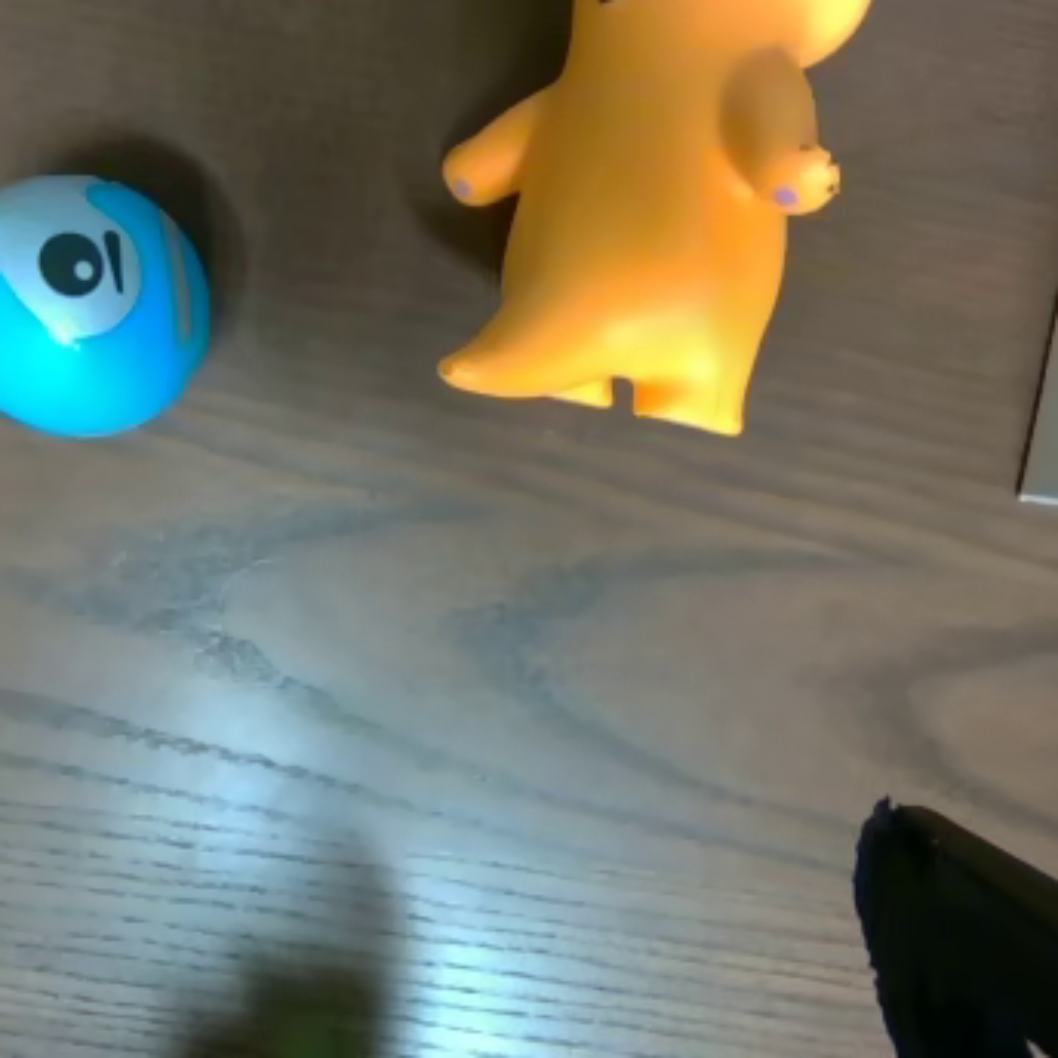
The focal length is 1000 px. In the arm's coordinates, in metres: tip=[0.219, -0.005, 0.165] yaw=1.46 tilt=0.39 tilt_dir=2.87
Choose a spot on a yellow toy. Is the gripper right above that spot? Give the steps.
Yellow toy: at (656, 179)
Going straight down, the gripper lands at: (368, 582)
Gap right in the picture ≈ 0.058 m
Gap up in the picture ≈ 0.093 m
Picture right, in the arm's axes = (cos(yaw), sin(yaw)) = (cos(1.46), sin(1.46)) = (0.111, 0.994)
Picture up, in the arm's axes = (-sin(yaw), cos(yaw)) = (-0.994, 0.111)
Move = gap right · picture right + gap up · picture up = 0.058 · (0.111, 0.994) + 0.093 · (-0.994, 0.111) = (-0.086, 0.068) m
Goal = tip + move = (0.219, -0.005) + (-0.086, 0.068) = (0.133, 0.063) m
Length of the move = √((-0.086)² + 0.068²) = 0.110 m
Lined up (within 0.02 m)? 0.110 ≥ 0.02, so no
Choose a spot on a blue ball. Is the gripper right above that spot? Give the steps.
Blue ball: at (78, 302)
Going straight down, the gripper lands at: (368, 582)
Gap right in the picture ≈ -0.061 m
Gap up in the picture ≈ 0.067 m
Picture right, in the arm's axes = (cos(yaw), sin(yaw)) = (cos(1.46), sin(1.46)) = (0.111, 0.994)
Picture up, in the arm's axes = (-sin(yaw), cos(yaw)) = (-0.994, 0.111)
Move = gap right · picture right + gap up · picture up = -0.061 · (0.111, 0.994) + 0.067 · (-0.994, 0.111) = (-0.073, -0.053) m
Goal = tip + move = (0.219, -0.005) + (-0.073, -0.053) = (0.146, -0.058) m
Length of the move = √((-0.073)² + (-0.053)²) = 0.090 m
Lined up (within 0.02 m)? 0.090 ≥ 0.02, so no
